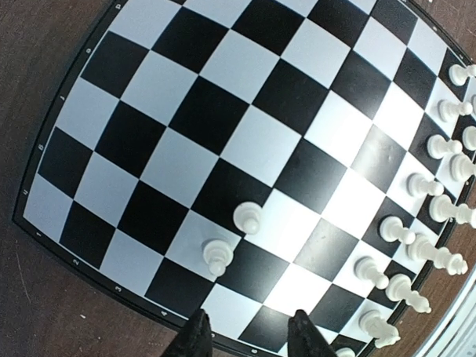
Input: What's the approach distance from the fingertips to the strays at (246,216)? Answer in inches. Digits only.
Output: 2
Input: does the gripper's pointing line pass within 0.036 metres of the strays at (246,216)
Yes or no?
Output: Yes
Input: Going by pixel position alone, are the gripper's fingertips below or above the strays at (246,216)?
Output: Below
